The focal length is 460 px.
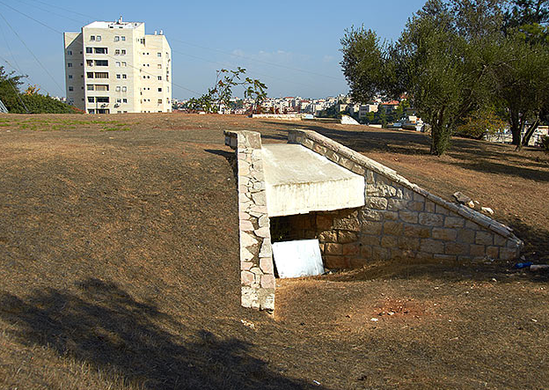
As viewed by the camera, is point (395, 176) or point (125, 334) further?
point (395, 176)

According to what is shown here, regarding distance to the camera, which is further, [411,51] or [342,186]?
[411,51]

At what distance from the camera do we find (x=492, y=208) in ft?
33.8

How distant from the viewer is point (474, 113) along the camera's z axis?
1628cm

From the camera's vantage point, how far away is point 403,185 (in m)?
9.58

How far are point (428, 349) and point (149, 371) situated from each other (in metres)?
2.94

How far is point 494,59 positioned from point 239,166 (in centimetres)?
1122

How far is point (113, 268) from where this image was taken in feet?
18.2

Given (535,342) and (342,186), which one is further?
(342,186)

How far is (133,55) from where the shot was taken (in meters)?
68.1

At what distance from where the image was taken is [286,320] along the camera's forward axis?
5.84 meters

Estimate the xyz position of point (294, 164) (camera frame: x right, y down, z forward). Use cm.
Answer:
(43, -67, 997)

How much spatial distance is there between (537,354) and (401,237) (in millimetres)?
5125

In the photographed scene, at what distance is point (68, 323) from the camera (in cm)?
402

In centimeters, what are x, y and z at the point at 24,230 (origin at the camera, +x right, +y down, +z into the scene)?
(-321, 45, 589)

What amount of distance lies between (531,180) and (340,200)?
7483 millimetres

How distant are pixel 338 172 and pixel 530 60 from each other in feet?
39.4

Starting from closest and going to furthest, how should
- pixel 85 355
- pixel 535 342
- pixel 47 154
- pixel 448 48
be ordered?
1. pixel 85 355
2. pixel 535 342
3. pixel 47 154
4. pixel 448 48

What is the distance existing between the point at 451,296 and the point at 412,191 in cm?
320

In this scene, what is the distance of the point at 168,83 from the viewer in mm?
76399

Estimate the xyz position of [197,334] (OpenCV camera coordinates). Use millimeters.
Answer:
(-772, 1403, 4600)

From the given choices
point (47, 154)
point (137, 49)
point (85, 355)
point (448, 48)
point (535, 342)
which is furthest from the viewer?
point (137, 49)

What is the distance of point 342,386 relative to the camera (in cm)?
390
